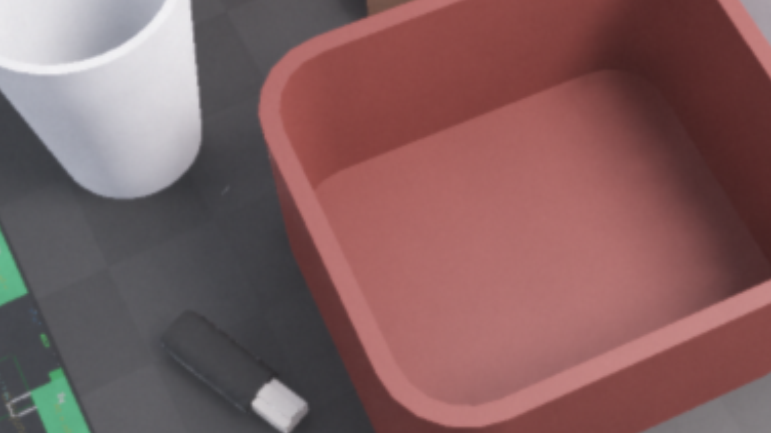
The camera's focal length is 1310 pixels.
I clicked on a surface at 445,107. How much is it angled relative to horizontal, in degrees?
90°
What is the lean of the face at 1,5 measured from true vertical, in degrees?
7°
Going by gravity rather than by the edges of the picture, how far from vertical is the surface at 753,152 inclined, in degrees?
0°
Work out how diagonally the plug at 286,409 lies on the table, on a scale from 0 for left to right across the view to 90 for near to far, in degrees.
39°
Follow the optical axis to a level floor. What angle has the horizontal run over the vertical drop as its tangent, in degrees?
28°
